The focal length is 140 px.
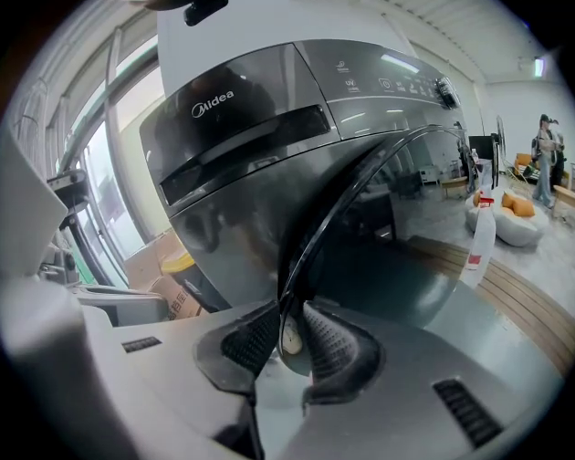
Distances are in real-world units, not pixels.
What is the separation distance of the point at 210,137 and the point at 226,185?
0.168 feet

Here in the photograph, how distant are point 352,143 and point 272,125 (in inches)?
3.34

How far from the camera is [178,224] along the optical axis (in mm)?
139

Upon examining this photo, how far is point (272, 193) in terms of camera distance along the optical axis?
0.131 metres

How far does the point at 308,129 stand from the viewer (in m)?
0.111

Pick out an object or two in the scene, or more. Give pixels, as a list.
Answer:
- white bottle (477, 237)

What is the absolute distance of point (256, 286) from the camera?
0.175 meters

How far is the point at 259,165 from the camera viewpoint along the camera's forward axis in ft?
0.400

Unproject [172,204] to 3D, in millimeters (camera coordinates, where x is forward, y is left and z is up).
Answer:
(131, 130, 29)

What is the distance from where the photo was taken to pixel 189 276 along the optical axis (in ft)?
2.199

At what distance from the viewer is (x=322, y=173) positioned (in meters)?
0.133

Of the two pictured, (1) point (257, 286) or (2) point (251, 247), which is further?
(1) point (257, 286)

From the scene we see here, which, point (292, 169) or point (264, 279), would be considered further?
point (264, 279)

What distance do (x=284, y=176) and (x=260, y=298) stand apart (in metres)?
0.164

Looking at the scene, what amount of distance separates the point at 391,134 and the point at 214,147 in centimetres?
19.5

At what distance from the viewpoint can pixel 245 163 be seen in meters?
0.121

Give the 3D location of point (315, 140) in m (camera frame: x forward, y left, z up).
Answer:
(0.115, -0.026, 0.084)

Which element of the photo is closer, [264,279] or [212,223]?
[212,223]
